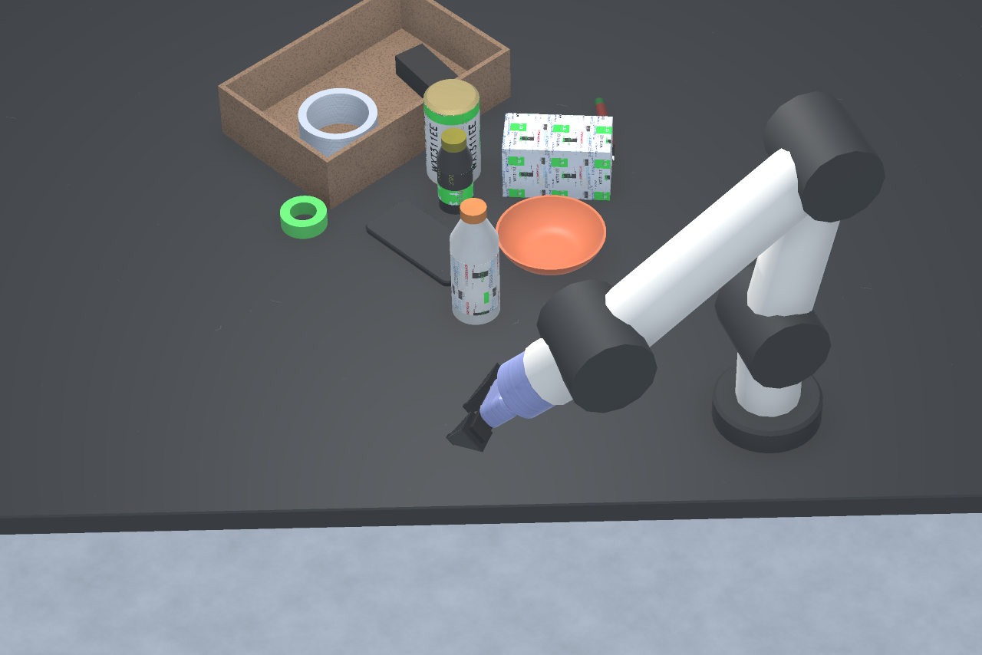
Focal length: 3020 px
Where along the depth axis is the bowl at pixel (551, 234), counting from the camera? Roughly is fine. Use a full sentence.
Relative to the camera, the bowl at pixel (551, 234) sits at a depth of 3.6 metres.
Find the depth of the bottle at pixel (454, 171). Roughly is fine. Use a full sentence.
The camera sees the bottle at pixel (454, 171) at a depth of 3.6 metres.
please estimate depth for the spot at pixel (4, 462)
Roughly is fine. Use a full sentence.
The depth of the spot at pixel (4, 462) is 3.3 metres.
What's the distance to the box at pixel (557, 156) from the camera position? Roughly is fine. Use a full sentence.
The box at pixel (557, 156) appears at a camera distance of 3.6 metres.
